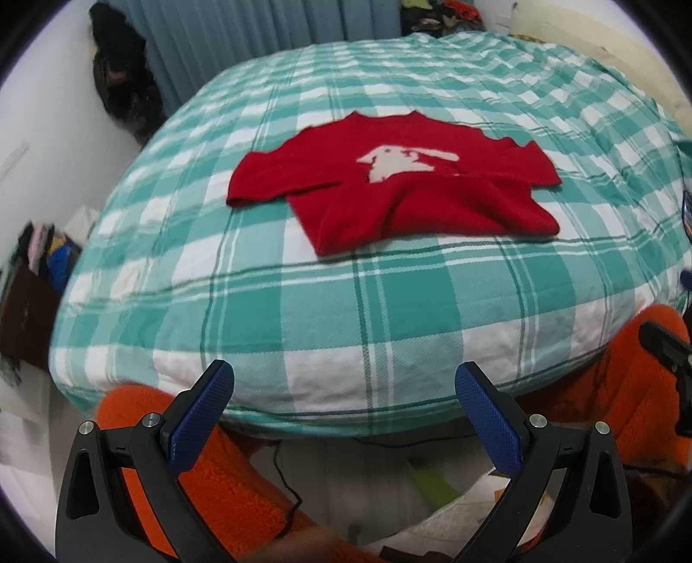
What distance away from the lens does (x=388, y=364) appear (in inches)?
9.67

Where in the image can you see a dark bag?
[121, 73]

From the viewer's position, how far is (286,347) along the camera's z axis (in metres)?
0.25

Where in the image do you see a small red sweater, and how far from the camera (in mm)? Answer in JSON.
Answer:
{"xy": [389, 186], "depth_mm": 288}

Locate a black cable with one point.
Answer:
(289, 489)

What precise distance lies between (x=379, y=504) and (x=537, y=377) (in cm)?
54.3

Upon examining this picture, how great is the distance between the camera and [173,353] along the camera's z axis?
254 millimetres

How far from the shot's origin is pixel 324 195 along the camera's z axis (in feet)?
1.14

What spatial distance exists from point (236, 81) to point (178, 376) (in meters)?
1.19

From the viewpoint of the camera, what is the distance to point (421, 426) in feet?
0.91

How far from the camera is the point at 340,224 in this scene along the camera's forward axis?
276mm

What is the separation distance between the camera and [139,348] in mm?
256

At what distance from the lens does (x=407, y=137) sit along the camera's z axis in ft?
1.40

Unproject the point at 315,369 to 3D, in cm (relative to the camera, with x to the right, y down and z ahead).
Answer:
(-2.8, 7.9, 24.8)

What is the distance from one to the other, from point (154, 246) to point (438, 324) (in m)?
0.45

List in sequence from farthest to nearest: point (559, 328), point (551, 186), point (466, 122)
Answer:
point (466, 122), point (551, 186), point (559, 328)

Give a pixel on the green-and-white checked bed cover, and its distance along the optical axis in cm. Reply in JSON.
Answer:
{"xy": [346, 303], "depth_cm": 26.4}

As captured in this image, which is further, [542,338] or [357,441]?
[357,441]

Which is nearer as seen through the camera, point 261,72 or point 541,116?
point 541,116

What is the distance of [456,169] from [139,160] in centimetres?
86.9

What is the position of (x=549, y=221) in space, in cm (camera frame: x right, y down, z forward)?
(27.3, -8.7, 27.1)
